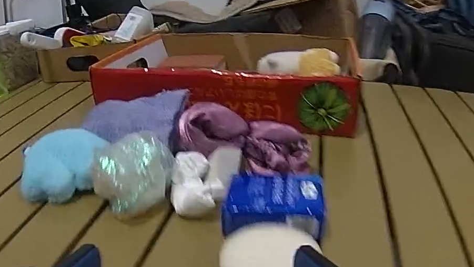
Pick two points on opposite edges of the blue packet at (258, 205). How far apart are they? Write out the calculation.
Physical size ~ 7.3 cm
Endpoints: (223, 203), (325, 209)
Size in the image = sqrt((325 - 223)**2 + (209 - 203)**2) = 102 px
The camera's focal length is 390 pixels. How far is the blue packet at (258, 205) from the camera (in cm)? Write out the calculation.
Depth = focal length * physical size / size in the image = 390 * 7.3 / 102 = 27.9 cm
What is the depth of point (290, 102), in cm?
41.0
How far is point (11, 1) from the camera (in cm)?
131.6
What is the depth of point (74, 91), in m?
0.64
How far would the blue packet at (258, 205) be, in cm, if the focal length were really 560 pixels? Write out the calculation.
Depth = focal length * physical size / size in the image = 560 * 7.3 / 102 = 40.1 cm
